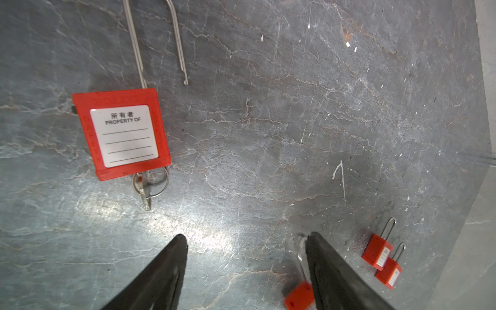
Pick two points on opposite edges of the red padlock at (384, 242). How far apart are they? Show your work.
Real size ≈ 3.6 cm
Opposite edges: (372, 236), (392, 246)
Size in pixels = √((392 - 372)² + (246 - 236)²) = 22 px
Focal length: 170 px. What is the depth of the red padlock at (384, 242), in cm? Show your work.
Depth = focal length × real size / size in pixels = 170 × 3.6 / 22 = 27.8 cm
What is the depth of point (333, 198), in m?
0.23
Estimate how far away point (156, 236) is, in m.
0.14
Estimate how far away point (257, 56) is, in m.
0.15
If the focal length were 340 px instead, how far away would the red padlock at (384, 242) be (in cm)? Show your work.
Depth = focal length × real size / size in pixels = 340 × 3.6 / 22 = 55.6 cm
